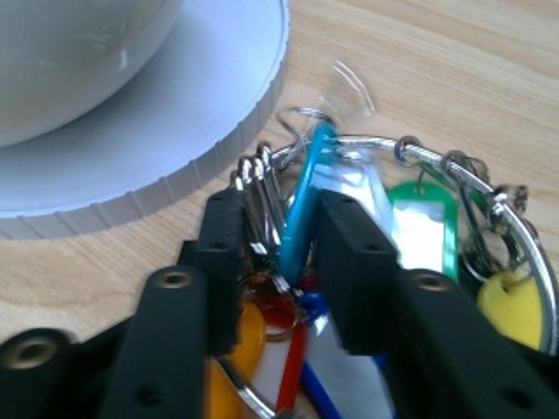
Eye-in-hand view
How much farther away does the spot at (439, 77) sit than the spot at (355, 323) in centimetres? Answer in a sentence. The additional distance from the camera to the spot at (439, 77), beyond the spot at (355, 323), is 8.1 cm.
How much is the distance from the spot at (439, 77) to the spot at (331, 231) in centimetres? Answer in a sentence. distance from the spot at (439, 77) to the spot at (331, 231) is roughly 10.5 cm
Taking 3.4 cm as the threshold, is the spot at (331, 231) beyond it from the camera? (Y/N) Y
